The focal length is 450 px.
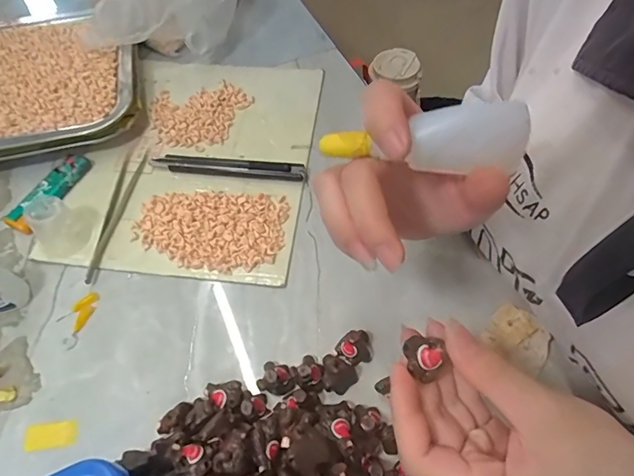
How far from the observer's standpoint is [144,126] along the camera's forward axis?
0.413 m

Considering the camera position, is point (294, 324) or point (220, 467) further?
point (294, 324)

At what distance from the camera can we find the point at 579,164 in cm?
22.0

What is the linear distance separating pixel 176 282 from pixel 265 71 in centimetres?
24.6

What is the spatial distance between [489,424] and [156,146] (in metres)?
0.343

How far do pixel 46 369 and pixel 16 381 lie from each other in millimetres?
19

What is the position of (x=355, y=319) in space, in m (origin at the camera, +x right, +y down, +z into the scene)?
(0.027, 0.058, 0.313)

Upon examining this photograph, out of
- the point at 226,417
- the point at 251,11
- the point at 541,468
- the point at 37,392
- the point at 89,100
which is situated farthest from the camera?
the point at 251,11

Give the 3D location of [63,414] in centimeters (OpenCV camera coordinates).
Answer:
(-16.1, 11.2, 28.3)

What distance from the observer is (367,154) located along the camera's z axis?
20.8cm

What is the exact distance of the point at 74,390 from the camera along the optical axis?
292 millimetres

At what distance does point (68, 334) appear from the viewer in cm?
31.3

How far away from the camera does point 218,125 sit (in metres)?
0.412

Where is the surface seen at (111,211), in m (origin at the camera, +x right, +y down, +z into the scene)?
(-0.168, -0.022, 0.364)

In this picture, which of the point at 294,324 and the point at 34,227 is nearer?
the point at 294,324

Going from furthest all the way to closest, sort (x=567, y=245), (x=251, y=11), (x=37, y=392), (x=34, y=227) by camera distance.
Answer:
(x=251, y=11), (x=34, y=227), (x=37, y=392), (x=567, y=245)

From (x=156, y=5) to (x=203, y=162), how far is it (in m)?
0.151

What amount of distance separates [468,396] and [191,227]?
0.232 metres

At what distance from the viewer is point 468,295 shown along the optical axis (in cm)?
32.1

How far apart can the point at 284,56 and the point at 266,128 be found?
10.2cm

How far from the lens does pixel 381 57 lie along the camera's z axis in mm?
743

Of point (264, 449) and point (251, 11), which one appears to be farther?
point (251, 11)

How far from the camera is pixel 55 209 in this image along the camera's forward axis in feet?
1.198
